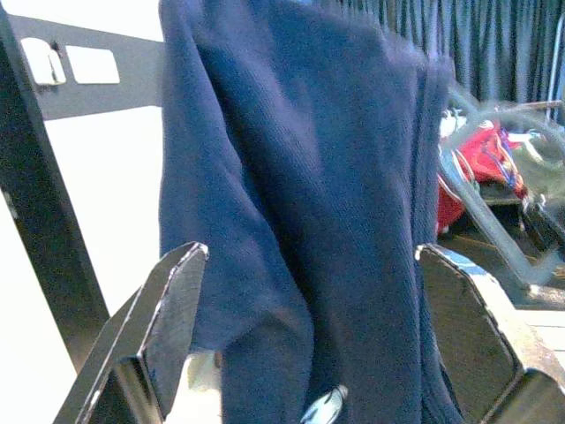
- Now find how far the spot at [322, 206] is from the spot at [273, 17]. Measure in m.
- ~0.075 m
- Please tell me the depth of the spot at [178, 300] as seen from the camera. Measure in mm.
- ~85 mm
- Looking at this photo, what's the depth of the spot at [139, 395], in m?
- ~0.068 m
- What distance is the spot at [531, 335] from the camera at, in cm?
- ~7.0 cm
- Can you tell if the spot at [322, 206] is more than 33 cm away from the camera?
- no
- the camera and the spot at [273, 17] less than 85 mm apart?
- no
